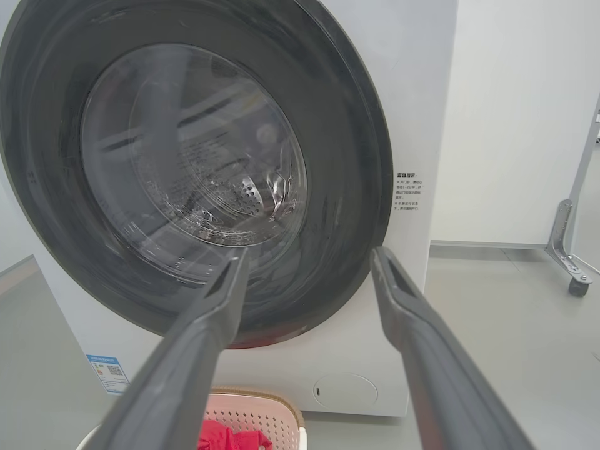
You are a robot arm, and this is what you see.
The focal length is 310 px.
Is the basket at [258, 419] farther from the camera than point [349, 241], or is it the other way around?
the basket at [258, 419]
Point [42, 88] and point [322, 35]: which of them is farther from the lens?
point [42, 88]
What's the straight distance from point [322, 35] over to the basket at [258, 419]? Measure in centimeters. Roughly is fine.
55 cm
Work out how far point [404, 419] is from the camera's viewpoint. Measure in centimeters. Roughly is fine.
56 cm
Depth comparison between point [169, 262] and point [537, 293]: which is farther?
point [537, 293]
